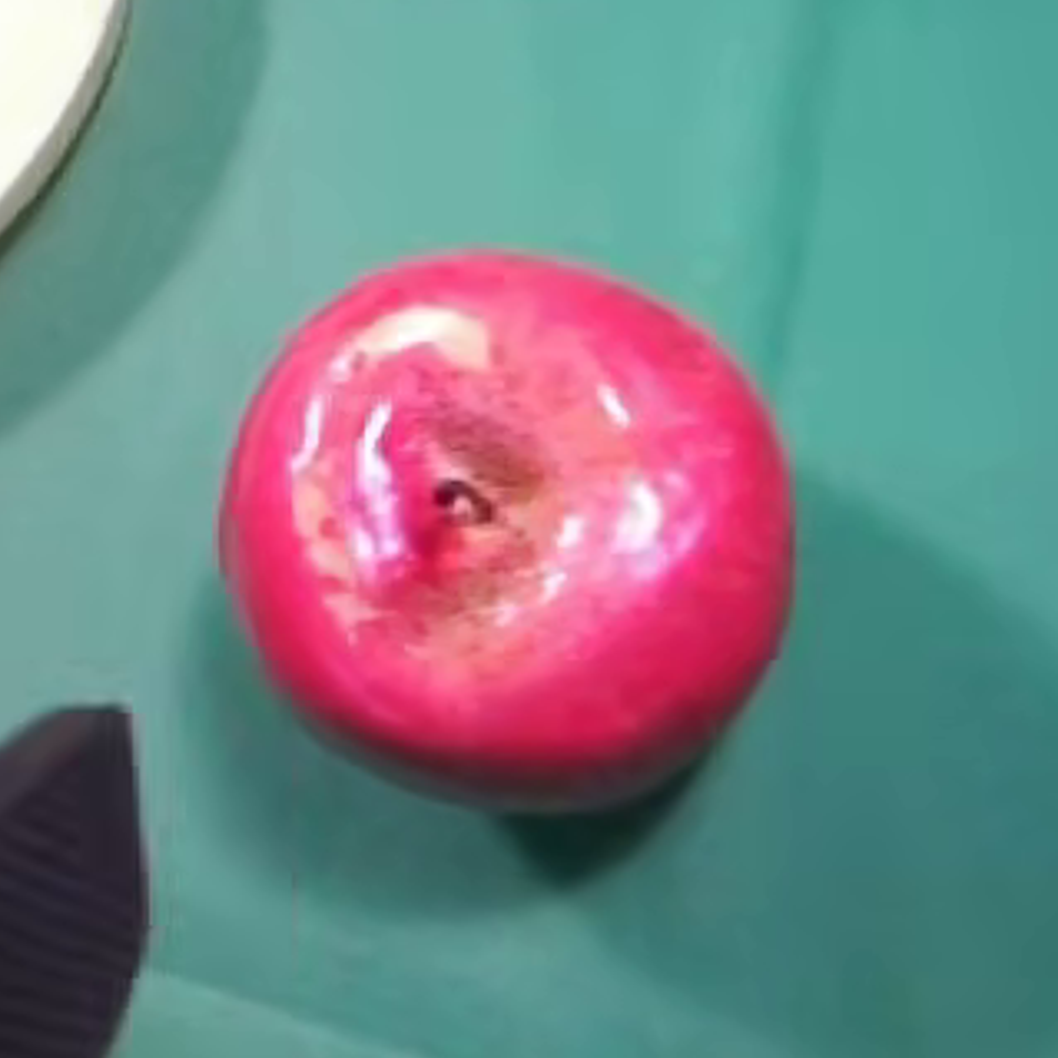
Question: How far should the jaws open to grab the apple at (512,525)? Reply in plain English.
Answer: 7.5cm

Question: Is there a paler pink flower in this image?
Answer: No.

